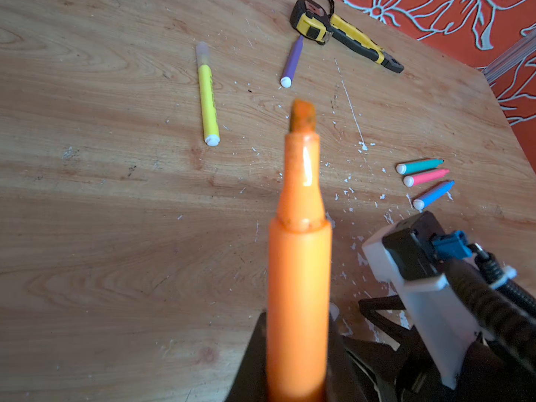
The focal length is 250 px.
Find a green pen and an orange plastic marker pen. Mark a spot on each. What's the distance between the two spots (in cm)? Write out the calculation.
Green pen: at (408, 167), depth: about 38.6 cm
Orange plastic marker pen: at (299, 231), depth: about 5.6 cm
Difference in the image plane: about 18.4 cm
Depth difference = 38.6 - 5.6 = 33.0 cm
Total distance = sqrt(difference in the image plane^2 + depth difference^2) = sqrt(18.4^2 + 33.0^2) = 37.8 cm
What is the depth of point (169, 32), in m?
0.315
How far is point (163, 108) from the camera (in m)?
0.269
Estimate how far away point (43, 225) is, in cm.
18.9
